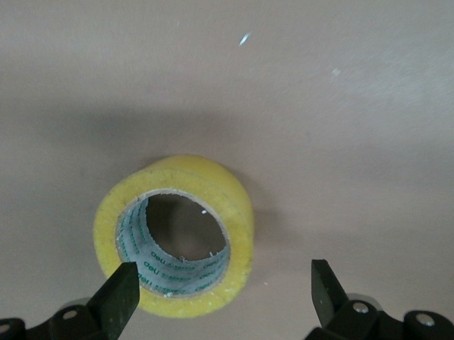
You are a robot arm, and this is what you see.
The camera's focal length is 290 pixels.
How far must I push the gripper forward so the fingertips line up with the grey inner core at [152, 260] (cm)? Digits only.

5.7

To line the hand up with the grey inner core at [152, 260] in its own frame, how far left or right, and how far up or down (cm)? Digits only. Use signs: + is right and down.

-5.9, 2.4

